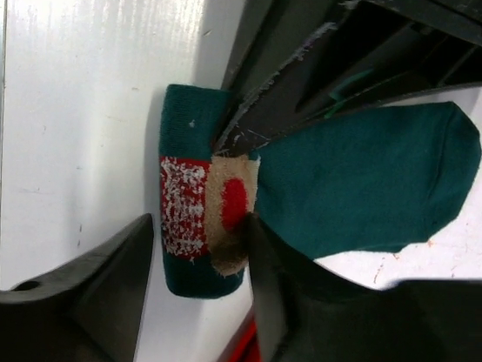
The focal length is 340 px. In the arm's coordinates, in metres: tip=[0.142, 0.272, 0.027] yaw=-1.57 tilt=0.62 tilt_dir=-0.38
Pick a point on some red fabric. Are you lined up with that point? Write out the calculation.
Red fabric: at (244, 360)
Where the gripper would land, going straight down: (198, 222)
Offset right in the picture ~ 0.029 m
Offset up in the picture ~ -0.095 m
Picture right, in the arm's axes = (cos(yaw), sin(yaw)) = (cos(-1.57), sin(-1.57)) = (0.001, -1.000)
Picture up, in the arm's axes = (-sin(yaw), cos(yaw)) = (1.000, 0.001)
Move = offset right * picture right + offset up * picture up = 0.029 * (0.001, -1.000) + (-0.095) * (1.000, 0.001) = (-0.095, -0.029) m
New position = tip + move = (0.142, 0.272) + (-0.095, -0.029) = (0.047, 0.243) m
Length of the move = sqrt((-0.095)**2 + (-0.029)**2) = 0.099 m
Lined up (within 0.02 m)? 0.099 >= 0.02, so no
